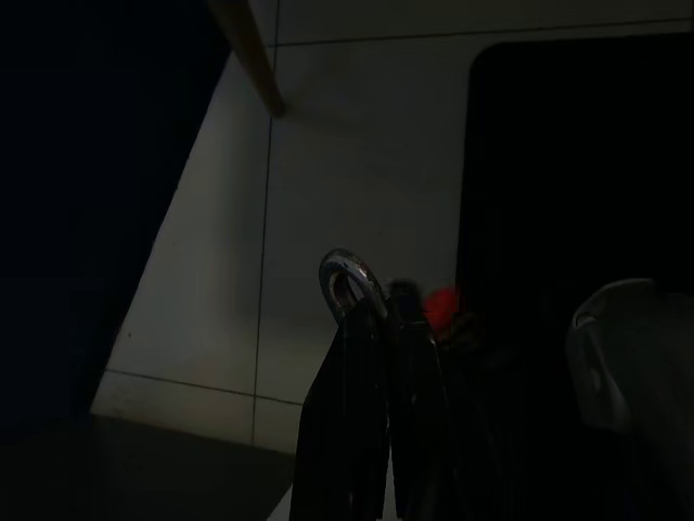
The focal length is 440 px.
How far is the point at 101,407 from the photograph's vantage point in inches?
29.93

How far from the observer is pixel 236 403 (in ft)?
2.271

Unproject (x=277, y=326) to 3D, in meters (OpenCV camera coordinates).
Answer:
(-0.121, 0.104, 0.674)

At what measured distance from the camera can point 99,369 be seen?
75.9 cm

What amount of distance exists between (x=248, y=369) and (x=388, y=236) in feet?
1.016

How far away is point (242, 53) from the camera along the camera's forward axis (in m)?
0.501

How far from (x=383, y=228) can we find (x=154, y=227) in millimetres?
390

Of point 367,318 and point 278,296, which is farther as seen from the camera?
point 278,296

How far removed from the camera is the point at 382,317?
91 mm

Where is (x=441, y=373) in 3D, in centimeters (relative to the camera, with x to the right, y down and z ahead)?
(1.5, 2.0, 7.5)

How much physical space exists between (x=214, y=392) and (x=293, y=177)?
14.74 inches

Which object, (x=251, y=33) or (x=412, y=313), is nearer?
(x=412, y=313)

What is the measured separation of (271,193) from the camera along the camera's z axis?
675 mm

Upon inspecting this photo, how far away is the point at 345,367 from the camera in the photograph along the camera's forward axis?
76mm

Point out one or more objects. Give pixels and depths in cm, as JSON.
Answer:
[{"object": "table leg", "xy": [252, 55], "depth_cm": 51.3}]

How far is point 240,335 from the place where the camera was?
2.265ft

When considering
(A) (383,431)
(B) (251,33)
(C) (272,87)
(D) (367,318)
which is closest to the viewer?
(A) (383,431)

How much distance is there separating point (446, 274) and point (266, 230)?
285 mm
